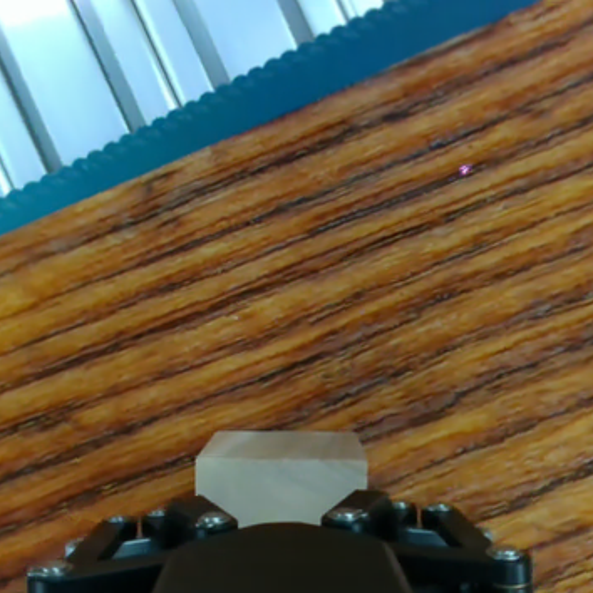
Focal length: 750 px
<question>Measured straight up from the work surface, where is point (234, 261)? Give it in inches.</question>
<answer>0.0 in</answer>
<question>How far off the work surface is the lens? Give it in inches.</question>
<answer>12.3 in</answer>
